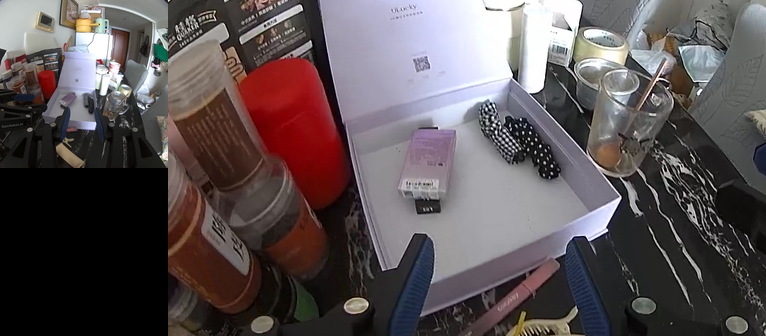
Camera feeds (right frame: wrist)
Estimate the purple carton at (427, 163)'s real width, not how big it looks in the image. 5.1 cm
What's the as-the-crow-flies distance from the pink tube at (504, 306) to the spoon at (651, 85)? 28.1 cm
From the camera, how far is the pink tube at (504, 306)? 25.9 cm
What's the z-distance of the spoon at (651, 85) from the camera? 34.1 cm
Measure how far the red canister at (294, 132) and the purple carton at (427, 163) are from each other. 13.9 cm
